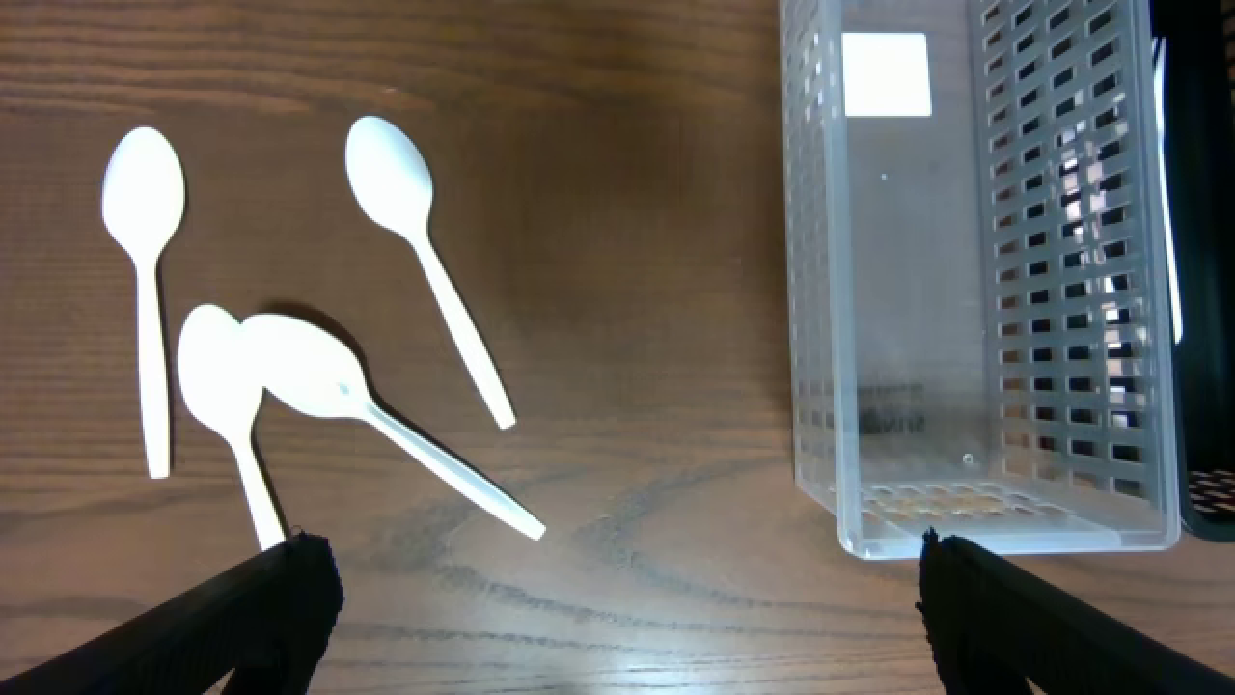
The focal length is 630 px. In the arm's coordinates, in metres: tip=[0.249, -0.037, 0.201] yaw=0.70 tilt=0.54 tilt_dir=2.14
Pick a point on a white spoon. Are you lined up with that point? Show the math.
White spoon: pixel (143, 180)
Spot straight below the gripper: (585, 452)
Gap right in the picture ~ -0.214 m
Gap up in the picture ~ 0.129 m
Picture right, in the arm's axes = (cos(yaw), sin(yaw)) = (cos(0.70), sin(0.70)) = (0.765, 0.644)
Picture up, in the arm's axes = (-sin(yaw), cos(yaw)) = (-0.644, 0.765)
Move = gap right * picture right + gap up * picture up = -0.214 * (0.765, 0.644) + 0.129 * (-0.644, 0.765) = (-0.247, -0.039) m
Goal = tip + move = (0.249, -0.037) + (-0.247, -0.039) = (0.002, -0.076) m
Distance to move = sqrt((-0.247)**2 + (-0.039)**2) = 0.250 m
Lined up (within 0.02 m)? 0.250 >= 0.02, so no
